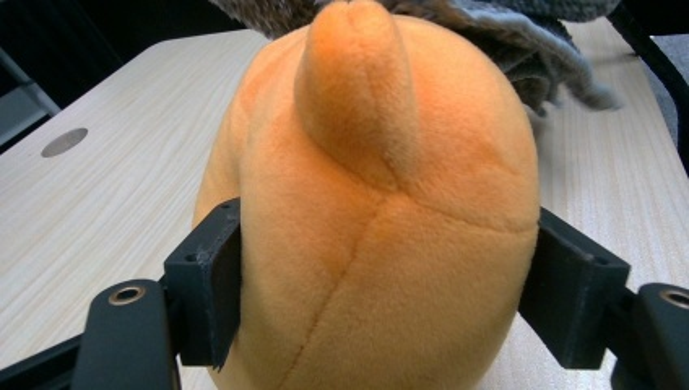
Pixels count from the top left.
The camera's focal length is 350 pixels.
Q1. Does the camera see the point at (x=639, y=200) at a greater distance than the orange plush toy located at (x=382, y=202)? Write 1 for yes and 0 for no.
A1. 1

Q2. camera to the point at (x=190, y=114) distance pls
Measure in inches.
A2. Roughly 13.8 in from the viewpoint.

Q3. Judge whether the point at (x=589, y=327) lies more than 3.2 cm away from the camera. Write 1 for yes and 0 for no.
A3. 1

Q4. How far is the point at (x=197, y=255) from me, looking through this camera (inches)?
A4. 2.6 in.

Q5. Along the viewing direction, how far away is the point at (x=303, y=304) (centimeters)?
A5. 6.4 cm.

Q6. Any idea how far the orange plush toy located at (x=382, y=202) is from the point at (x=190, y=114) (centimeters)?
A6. ~34.2 cm

